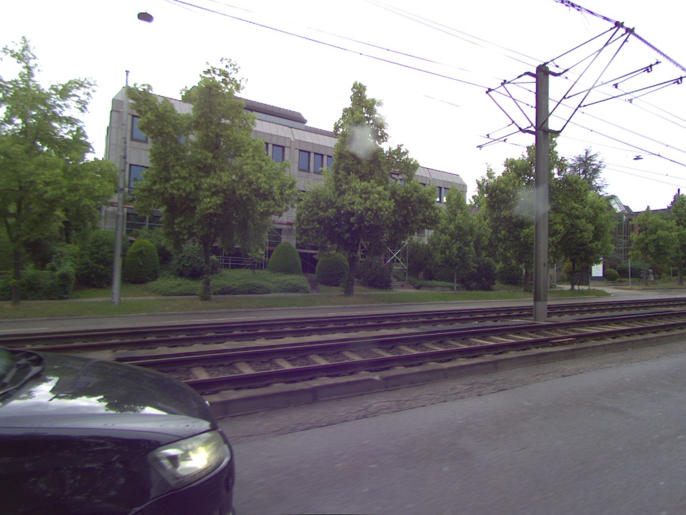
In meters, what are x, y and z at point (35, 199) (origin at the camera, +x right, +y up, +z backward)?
(-10.67, 1.94, -14.33)

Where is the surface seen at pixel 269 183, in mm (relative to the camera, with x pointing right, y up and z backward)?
(-3011, 2909, -17244)

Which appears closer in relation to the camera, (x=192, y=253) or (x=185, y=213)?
(x=185, y=213)

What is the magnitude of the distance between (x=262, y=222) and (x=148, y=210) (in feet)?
18.7

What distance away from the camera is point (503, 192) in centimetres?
3118

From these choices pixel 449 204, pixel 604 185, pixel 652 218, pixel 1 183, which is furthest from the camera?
pixel 604 185

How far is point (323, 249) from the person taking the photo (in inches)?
878

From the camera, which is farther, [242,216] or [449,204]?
[449,204]

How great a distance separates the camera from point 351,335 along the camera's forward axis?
8789 mm

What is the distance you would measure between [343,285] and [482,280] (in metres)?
16.6

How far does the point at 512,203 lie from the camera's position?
30.7 m

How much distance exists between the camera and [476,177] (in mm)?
31835

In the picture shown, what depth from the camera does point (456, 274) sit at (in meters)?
34.3

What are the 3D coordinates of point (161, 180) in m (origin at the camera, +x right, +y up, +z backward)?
(-7.62, 3.10, -17.49)

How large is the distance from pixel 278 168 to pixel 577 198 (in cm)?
2352

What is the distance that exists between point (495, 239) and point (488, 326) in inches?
933

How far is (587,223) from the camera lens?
30.8 metres

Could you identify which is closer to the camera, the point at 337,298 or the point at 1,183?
the point at 1,183

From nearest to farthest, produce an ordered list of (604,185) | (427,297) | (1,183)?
1. (1,183)
2. (427,297)
3. (604,185)

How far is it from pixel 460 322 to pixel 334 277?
1933cm

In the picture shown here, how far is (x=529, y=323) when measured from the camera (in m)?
10.8

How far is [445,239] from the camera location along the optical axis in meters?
27.2

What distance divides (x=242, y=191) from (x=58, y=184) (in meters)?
6.39
